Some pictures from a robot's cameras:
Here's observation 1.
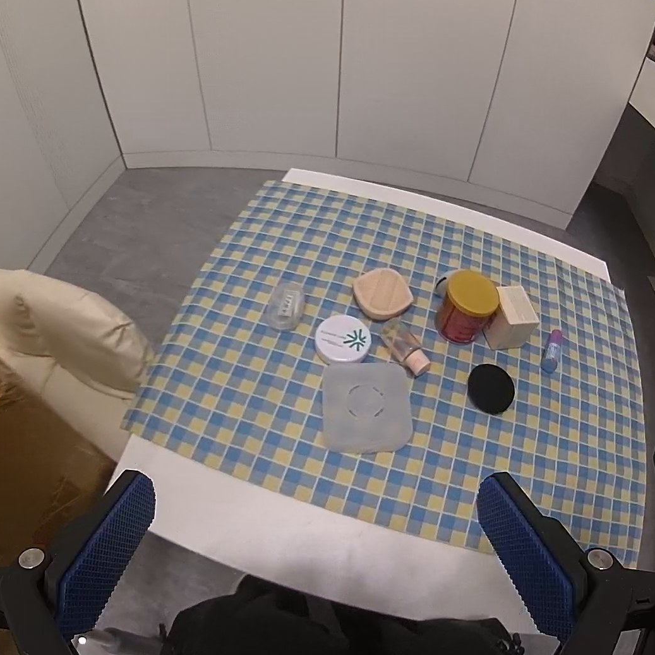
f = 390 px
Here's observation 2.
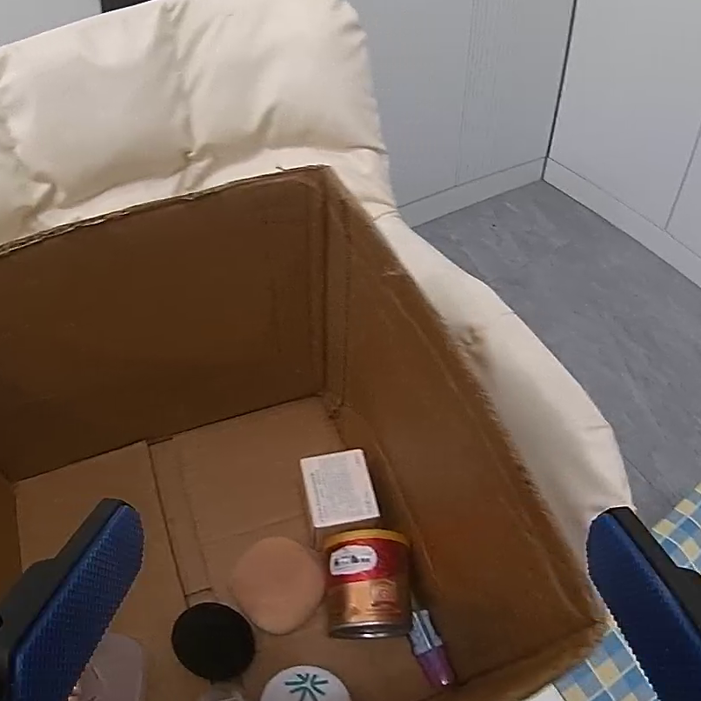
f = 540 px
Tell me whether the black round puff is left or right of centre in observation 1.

Right.

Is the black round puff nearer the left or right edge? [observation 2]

Left.

